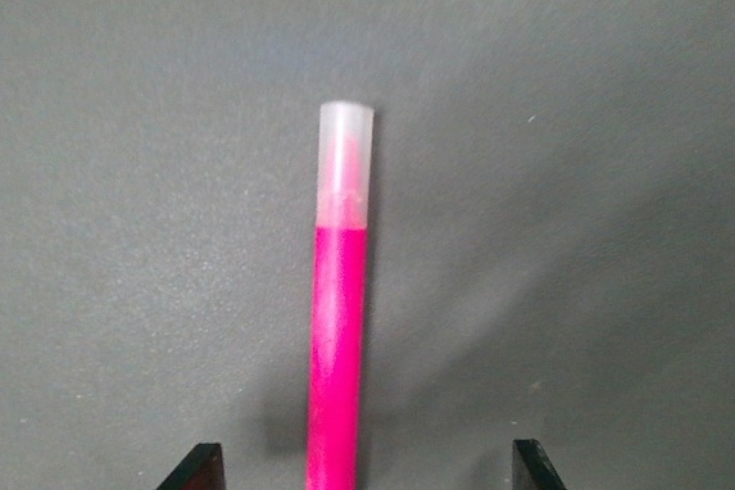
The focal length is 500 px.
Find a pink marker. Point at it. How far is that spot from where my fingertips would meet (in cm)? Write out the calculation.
Where the fingertips would meet: at (370, 474), depth ≈ 16.4 cm
Pink marker: at (344, 149), depth ≈ 15.0 cm
Forward = object depth - fingertip depth = 15.0 - 16.4 = -1.4 cm
Right of the fingertips ≈ -0.7 cm
Down from the fingertips ≈ -10.4 cm
Total distance = sqrt(forward^2 + right^2 + down^2) = sqrt((-1.4)^2 + (-0.7)^2 + (-10.4)^2) = 10.5 cm
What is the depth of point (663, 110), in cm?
15.8
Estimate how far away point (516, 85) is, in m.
0.16
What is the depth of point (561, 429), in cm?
17.2
